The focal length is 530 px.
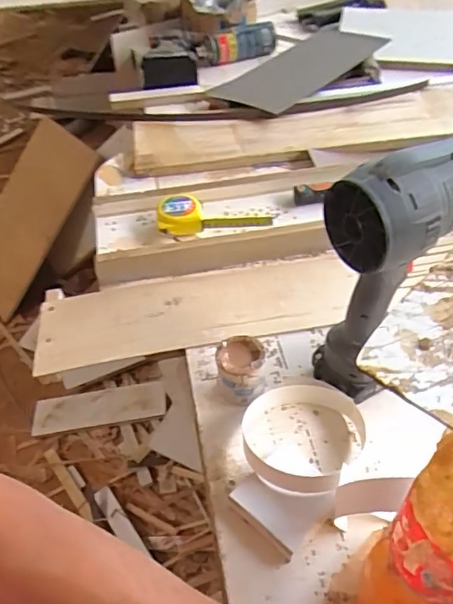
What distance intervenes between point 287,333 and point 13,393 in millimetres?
1229

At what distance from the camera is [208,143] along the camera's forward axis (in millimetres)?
960

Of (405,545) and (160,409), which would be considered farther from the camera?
(160,409)

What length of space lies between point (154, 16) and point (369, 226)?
1.141 metres

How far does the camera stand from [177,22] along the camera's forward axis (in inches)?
51.89

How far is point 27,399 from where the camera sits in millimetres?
1582

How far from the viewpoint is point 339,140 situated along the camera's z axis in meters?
0.965

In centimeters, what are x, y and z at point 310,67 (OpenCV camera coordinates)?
(18.2, -50.3, 117.8)

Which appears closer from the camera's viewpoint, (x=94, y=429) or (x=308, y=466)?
(x=308, y=466)

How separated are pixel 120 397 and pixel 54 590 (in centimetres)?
124.1

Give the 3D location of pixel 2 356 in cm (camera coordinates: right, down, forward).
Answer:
(-71.8, 17.7, 169.4)

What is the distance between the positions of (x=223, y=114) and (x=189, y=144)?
102 mm

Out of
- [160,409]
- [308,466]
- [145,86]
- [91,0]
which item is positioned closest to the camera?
[308,466]

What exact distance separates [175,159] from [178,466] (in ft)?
2.633

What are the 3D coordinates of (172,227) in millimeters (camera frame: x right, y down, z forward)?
(-76, -105, 761)

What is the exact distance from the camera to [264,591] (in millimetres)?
440

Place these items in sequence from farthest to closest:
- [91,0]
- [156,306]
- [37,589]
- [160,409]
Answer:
[91,0], [160,409], [156,306], [37,589]

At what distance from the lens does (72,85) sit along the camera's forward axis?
2532 mm

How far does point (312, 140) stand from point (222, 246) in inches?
13.58

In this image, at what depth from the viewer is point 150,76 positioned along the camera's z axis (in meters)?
1.205

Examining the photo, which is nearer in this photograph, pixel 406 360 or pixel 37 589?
pixel 406 360

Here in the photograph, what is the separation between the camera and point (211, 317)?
66.5cm

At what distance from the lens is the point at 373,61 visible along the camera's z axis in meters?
1.142
